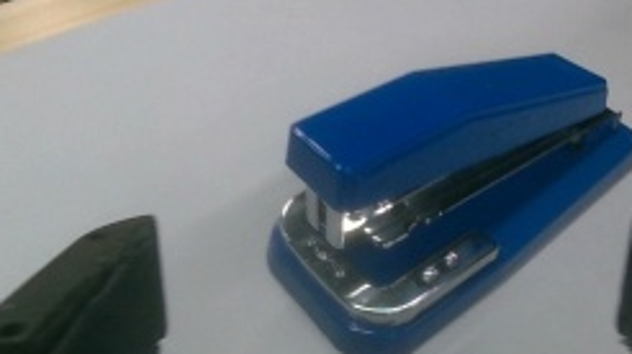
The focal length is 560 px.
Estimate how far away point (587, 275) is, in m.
0.17
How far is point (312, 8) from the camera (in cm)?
28.4
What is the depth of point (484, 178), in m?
0.17
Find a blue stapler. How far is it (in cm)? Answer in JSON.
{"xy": [458, 160], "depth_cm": 14.5}
